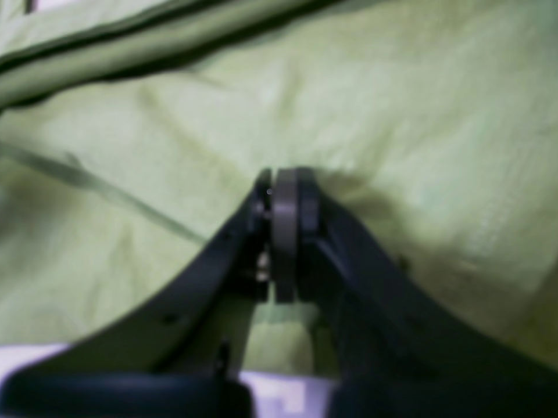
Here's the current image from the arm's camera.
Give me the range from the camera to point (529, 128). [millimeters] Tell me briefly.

Depth: 100 mm.

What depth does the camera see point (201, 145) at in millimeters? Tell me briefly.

Maybe 137 mm.

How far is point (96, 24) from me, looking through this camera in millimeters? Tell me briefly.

146 mm.

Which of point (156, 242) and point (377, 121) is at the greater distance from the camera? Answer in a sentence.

That would be point (156, 242).

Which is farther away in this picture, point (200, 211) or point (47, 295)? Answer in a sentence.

Point (47, 295) is farther.

